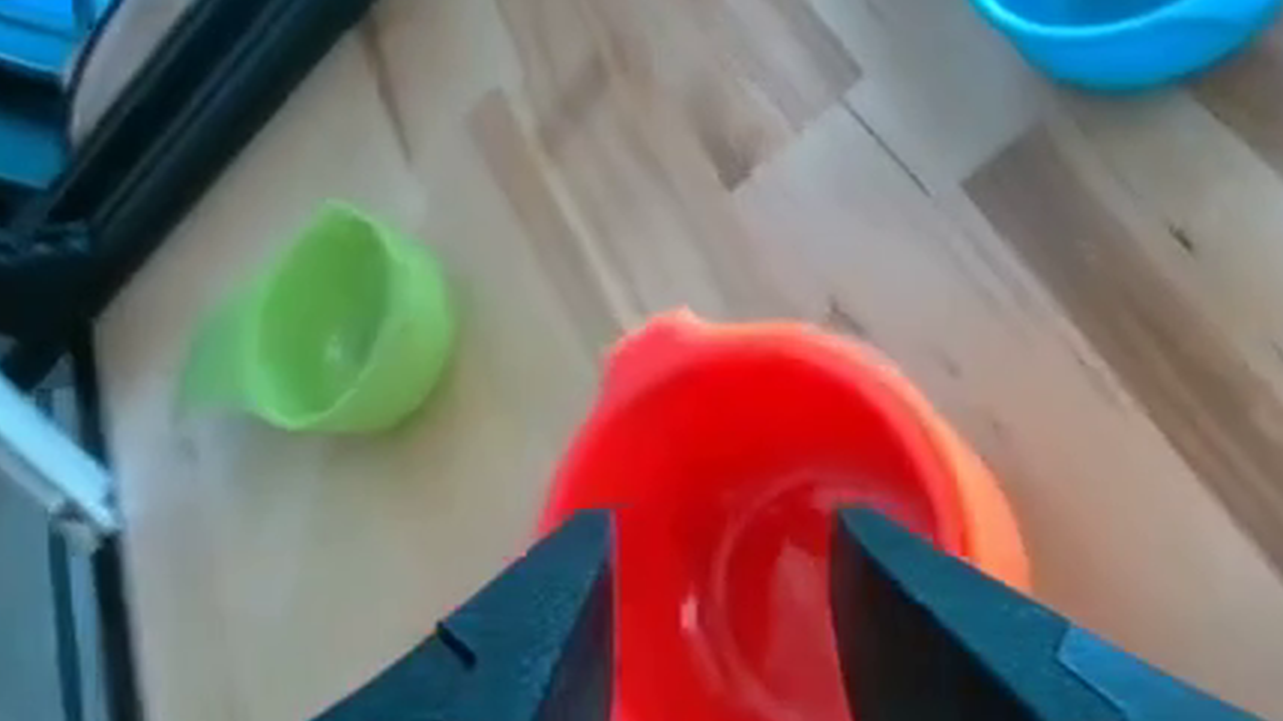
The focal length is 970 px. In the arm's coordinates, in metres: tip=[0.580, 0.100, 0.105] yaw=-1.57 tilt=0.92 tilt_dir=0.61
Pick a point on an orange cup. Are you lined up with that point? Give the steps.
Orange cup: pixel (979, 513)
Where the gripper would land if lowered vertically: (1014, 626)
Gap right in the image ≈ 0.009 m, ignoring height (the point only appears left of the landing spot because of the viewpoint)
Gap up in the image ≈ 0.014 m
Image right, in the arm's axes = (cos(yaw), sin(yaw)) = (cos(-1.57), sin(-1.57)) = (0.001, -1.000)
Image up, in the arm's axes = (-sin(yaw), cos(yaw)) = (1.000, 0.001)
Move = gap right × image right + gap up × image up = 0.009 × (0.001, -1.000) + 0.014 × (1.000, 0.001) = (0.014, -0.009) m
New position = tip + move = (0.580, 0.100) + (0.014, -0.009) = (0.594, 0.091) m
Length of the move = √(0.014² + (-0.009)²) = 0.017 m
Lined up (within 0.02 m)? 0.017 < 0.02, so yes
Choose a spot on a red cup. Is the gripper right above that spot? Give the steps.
Red cup: pixel (758, 584)
Where the gripper would land if lowered vertically: (1014, 626)
Gap right in the image ≈ -0.042 m
Gap up in the image ≈ 0.009 m
Image right, in the arm's axes = (cos(yaw), sin(yaw)) = (cos(-1.57), sin(-1.57)) = (0.001, -1.000)
Image up, in the arm's axes = (-sin(yaw), cos(yaw)) = (1.000, 0.001)
Move = gap right × image right + gap up × image up = -0.042 × (0.001, -1.000) + 0.009 × (1.000, 0.001) = (0.009, 0.042) m
New position = tip + move = (0.580, 0.100) + (0.009, 0.042) = (0.589, 0.142) m
Length of the move = √(0.009² + 0.042²) = 0.043 m
Lined up (within 0.02 m)? 0.043 ≥ 0.02, so no
